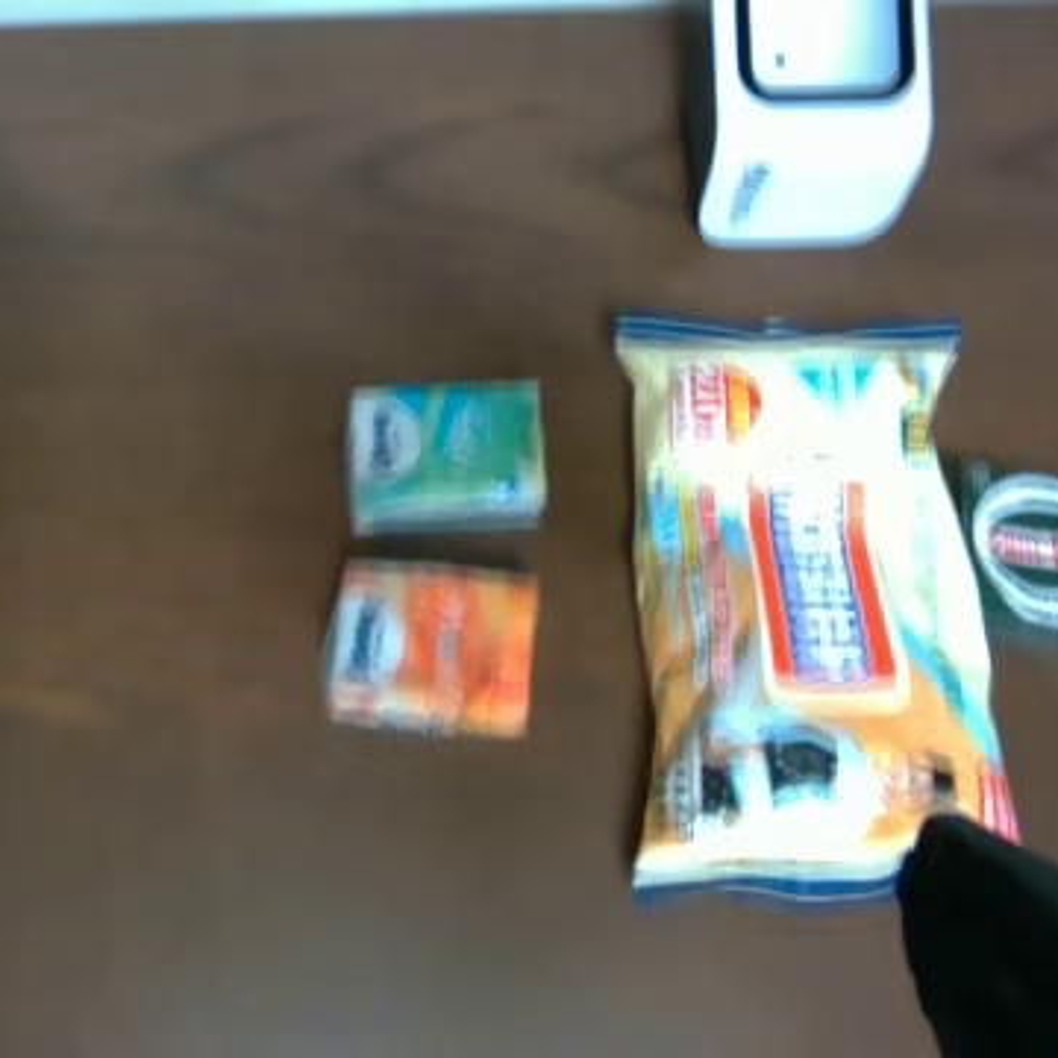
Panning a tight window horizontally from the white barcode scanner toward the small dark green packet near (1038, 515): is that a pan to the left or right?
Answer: right
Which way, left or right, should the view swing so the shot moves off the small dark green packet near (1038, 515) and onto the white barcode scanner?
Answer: left
